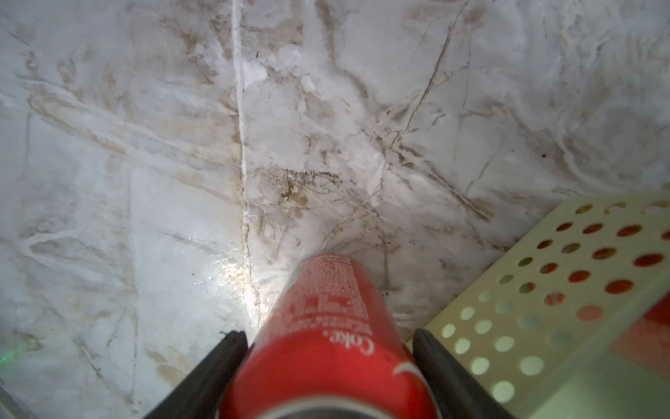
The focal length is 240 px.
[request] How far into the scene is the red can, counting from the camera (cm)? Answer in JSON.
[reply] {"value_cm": 5.9}
